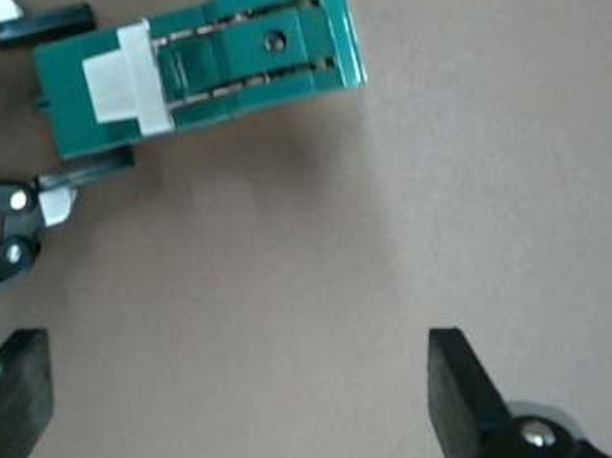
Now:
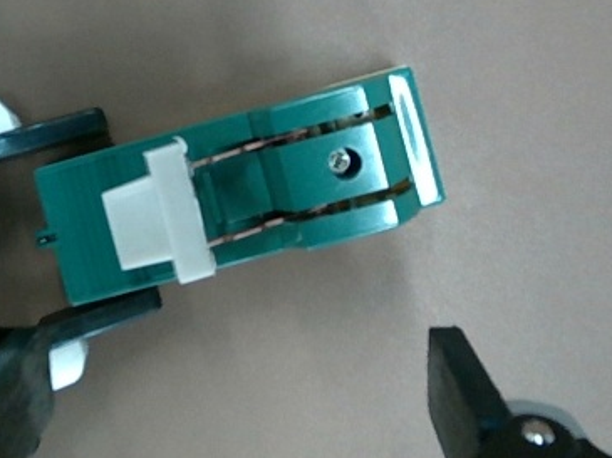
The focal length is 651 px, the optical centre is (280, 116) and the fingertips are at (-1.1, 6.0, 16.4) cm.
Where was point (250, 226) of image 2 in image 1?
[199, 92]
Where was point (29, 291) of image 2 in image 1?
[29, 151]
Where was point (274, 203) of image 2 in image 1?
[221, 77]
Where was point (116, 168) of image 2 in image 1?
[97, 48]
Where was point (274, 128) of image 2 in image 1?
[218, 12]
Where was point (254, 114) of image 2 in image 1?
[206, 4]
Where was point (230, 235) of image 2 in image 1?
[184, 99]
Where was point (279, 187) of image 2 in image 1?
[223, 61]
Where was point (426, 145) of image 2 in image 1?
[351, 37]
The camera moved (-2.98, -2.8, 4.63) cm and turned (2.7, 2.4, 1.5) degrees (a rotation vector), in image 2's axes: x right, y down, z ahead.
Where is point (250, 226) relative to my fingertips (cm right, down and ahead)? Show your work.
Same point in image 1: (199, 92)
Lens distortion: small
With the camera's turn undone = (199, 92) rotated by (-2.7, -2.4, -1.5) degrees = (171, 125)
Shift in y = 125 - 226 = -101 px
Pixels from centre = 125 - 116 = 9 px
Depth = (focal length × move down - pixels from centre × move ahead) / shift = (651 × (-2.8) - 9 × 4.63) / (-101) = (-1822.8 - 41.67) / (-101) = -1864.47 / (-101) = 18.5 cm
Right of the camera = (x - centre x) × depth / focal length = (250 - 280) × 18.5 / 651 = -0.9 cm
Down from the camera = (y - centre y) × depth / focal length = (226 - 116) × 18.5 / 651 = 3.1 cm
From the fingertips = (right, down, depth) - fingertips = (-0.9, 3.1, 18.5) - (-1.1, 6.0, 16.4) = (0.2, -2.9, 2.1) cm
Between the fingers? no
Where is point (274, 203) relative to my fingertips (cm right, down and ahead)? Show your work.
Same point in image 1: (221, 77)
Lens distortion: small
With the camera's turn undone = (221, 77) rotated by (-2.7, -2.4, -1.5) degrees = (193, 110)
Shift in y = 110 - 203 = -93 px
Pixels from centre = 110 - 116 = -6 px
Depth = (focal length × move down - pixels from centre × move ahead) / shift = (651 × (-2.8) - (-6) × 4.63) / (-93) = (-1822.8 - (-27.78)) / (-93) = -1795.02 / (-93) = 19.3 cm
Right of the camera = (x - centre x) × depth / focal length = (274 - 280) × 19.3 / 651 = -0.2 cm
Down from the camera = (y - centre y) × depth / focal length = (203 - 116) × 19.3 / 651 = 2.6 cm
From the fingertips = (right, down, depth) - fingertips = (-0.2, 2.6, 19.3) - (-1.1, 6.0, 16.4) = (0.9, -3.4, 2.9) cm
Between the fingers? no
